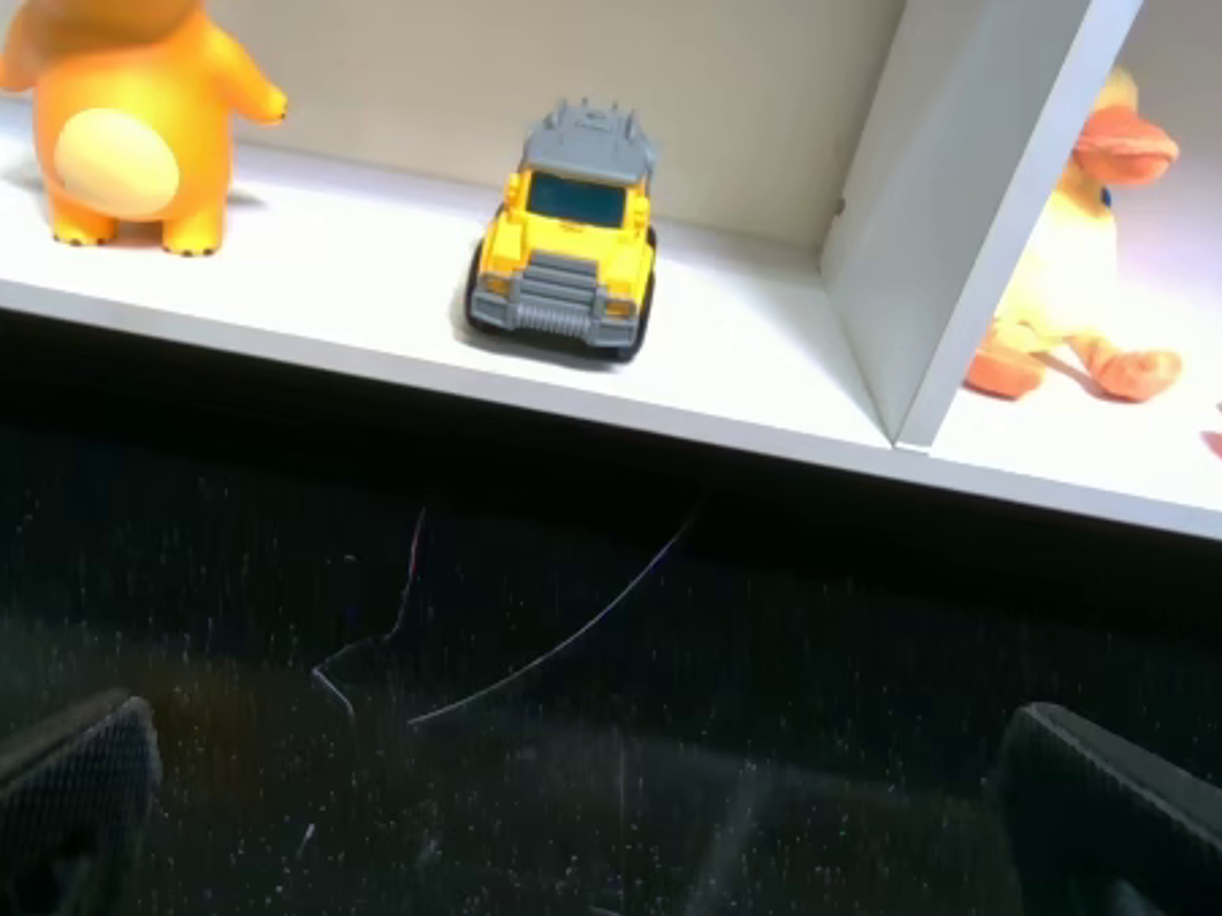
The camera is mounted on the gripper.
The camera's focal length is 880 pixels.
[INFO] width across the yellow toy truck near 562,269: 5.2 cm.
